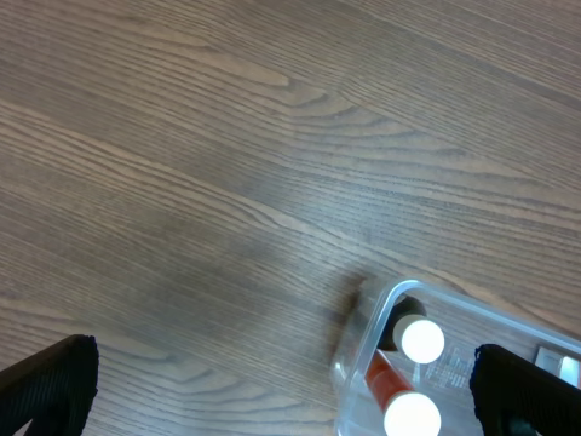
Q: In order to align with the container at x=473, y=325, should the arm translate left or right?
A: right
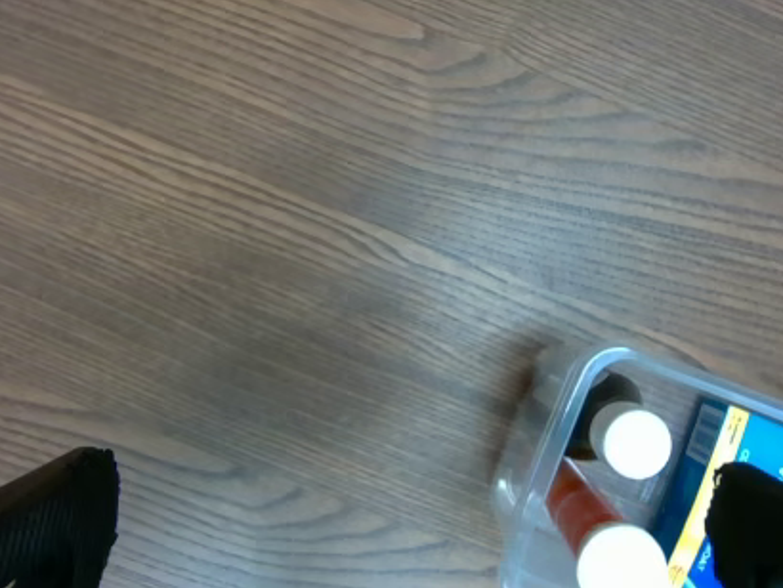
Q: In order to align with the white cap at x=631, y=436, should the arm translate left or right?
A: right
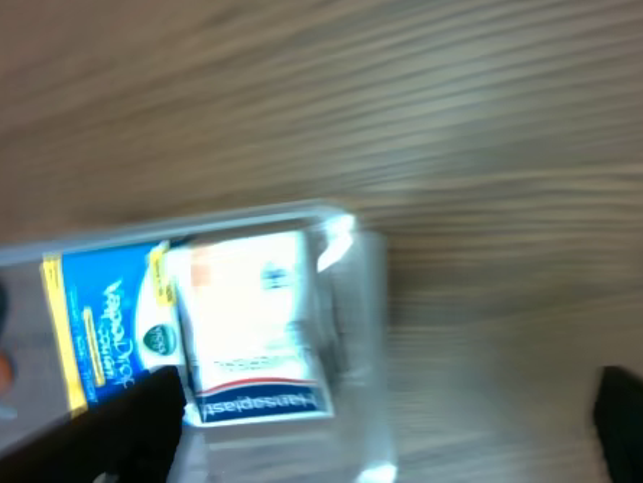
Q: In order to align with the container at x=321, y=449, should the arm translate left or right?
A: left
